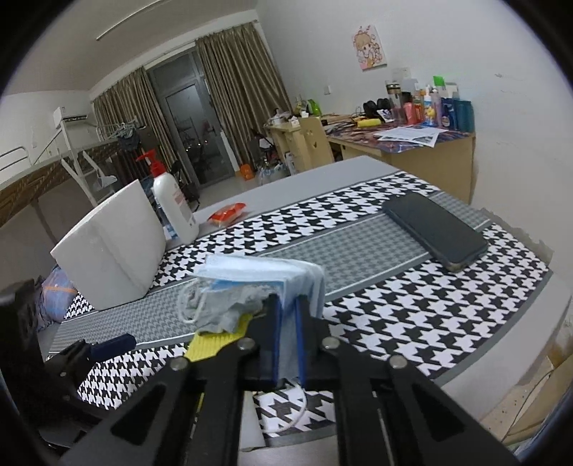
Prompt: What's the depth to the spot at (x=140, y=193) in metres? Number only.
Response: 0.356

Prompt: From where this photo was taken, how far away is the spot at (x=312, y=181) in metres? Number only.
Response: 0.484

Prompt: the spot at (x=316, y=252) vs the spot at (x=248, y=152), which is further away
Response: spot at (x=248, y=152)

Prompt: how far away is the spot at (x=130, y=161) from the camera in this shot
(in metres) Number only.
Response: 3.022

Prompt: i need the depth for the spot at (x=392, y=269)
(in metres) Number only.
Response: 0.218

